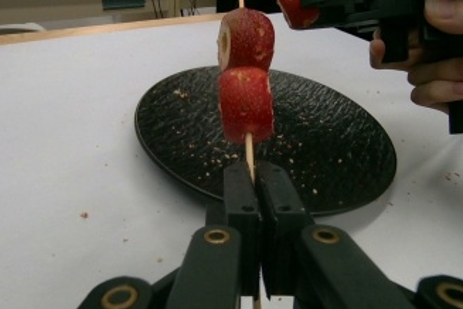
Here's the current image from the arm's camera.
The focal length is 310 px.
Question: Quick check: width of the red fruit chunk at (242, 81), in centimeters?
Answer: about 1.8 centimeters

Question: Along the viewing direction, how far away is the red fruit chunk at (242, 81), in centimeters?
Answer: about 10.3 centimeters

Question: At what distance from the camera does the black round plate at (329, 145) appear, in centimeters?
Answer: about 25.6 centimeters

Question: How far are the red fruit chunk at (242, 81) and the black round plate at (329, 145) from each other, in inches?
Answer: about 6.9 inches

